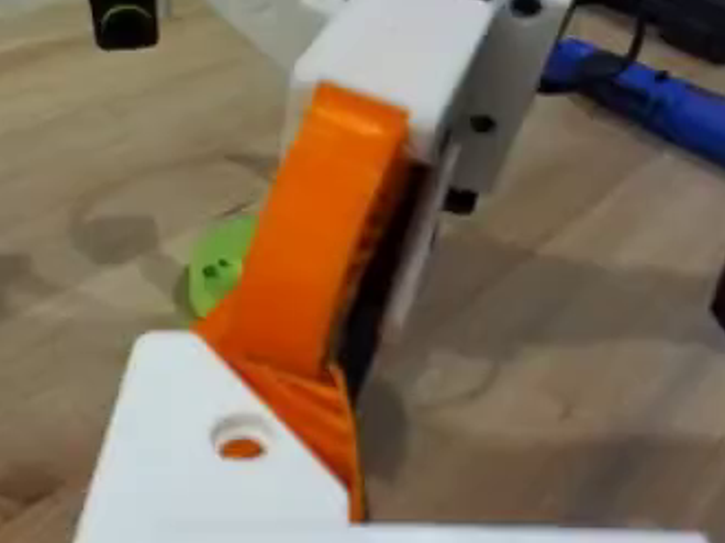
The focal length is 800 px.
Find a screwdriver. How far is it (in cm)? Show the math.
Position in the image: (701, 119)
Edges: (676, 143), (699, 89)
Size in pixels = sqrt((699 - 676)**2 + (143 - 89)**2) = 59 px
Real size ~ 4.3 cm
Depth = focal length * real size / size in pixels = 800 * 4.3 / 59 = 58.3 cm
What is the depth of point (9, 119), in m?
0.496
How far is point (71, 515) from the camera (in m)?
0.299
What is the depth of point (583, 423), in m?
0.379
